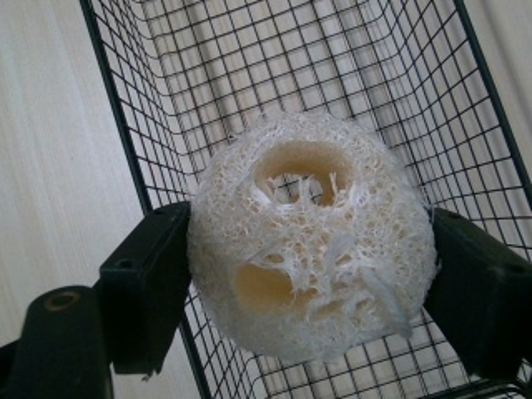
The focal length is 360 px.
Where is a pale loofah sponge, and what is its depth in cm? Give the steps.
Pixel: (313, 270)
Opposite edges: (273, 117), (340, 352)
Apparent span = √((340 - 273)² + (352 - 117)²) = 244 px
Actual span ≈ 5.6 cm
Depth = focal length · actual span / apparent span = 360 · 5.6 / 244 = 8.3 cm
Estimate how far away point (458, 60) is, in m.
0.215
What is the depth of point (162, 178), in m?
0.227
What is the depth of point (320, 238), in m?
0.078
